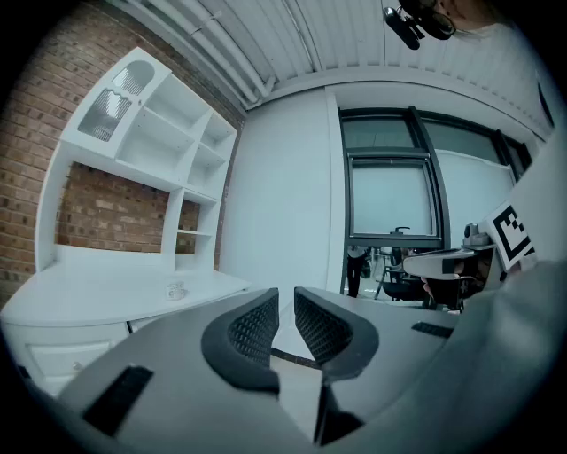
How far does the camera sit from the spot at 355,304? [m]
0.074 m

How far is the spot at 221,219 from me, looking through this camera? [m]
1.301 m

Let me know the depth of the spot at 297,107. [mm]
1202 mm

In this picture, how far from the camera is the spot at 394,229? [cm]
100.4 cm

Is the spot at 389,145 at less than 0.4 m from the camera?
Nope

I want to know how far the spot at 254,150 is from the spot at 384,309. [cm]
156.8 cm

